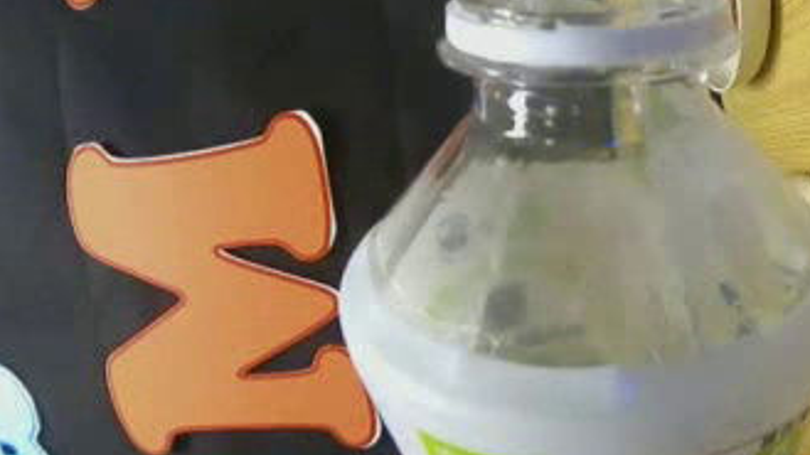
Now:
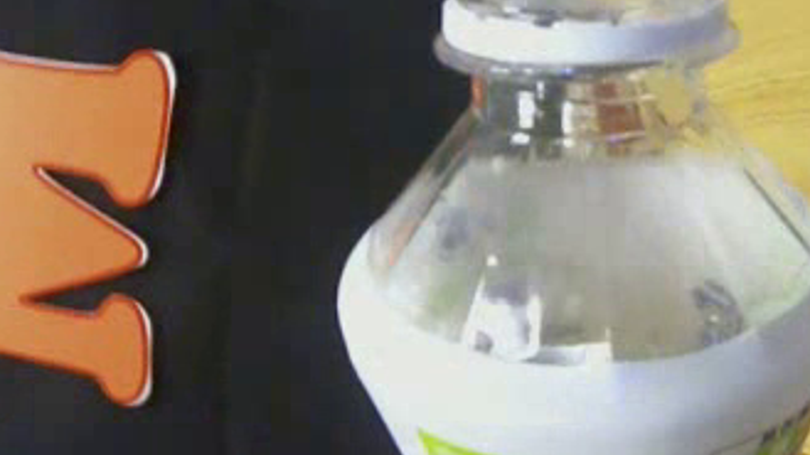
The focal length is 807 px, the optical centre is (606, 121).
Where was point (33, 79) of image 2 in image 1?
[187, 172]
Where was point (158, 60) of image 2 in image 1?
[298, 118]
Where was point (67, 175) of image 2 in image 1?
[247, 249]
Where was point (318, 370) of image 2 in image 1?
hidden
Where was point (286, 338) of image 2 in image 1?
hidden
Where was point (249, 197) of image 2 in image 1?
hidden
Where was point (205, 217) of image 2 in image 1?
hidden
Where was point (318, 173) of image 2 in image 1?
hidden
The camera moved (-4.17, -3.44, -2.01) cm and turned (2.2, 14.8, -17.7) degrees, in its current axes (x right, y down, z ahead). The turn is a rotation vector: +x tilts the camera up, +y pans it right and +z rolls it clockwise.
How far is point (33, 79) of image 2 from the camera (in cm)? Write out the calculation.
In image 1: (187, 172)
Lens distortion: too large to triangulate
Depth ≈ 61.2 cm
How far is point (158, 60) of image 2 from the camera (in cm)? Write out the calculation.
In image 1: (298, 118)
Lens distortion: too large to triangulate
Depth ≈ 65.6 cm
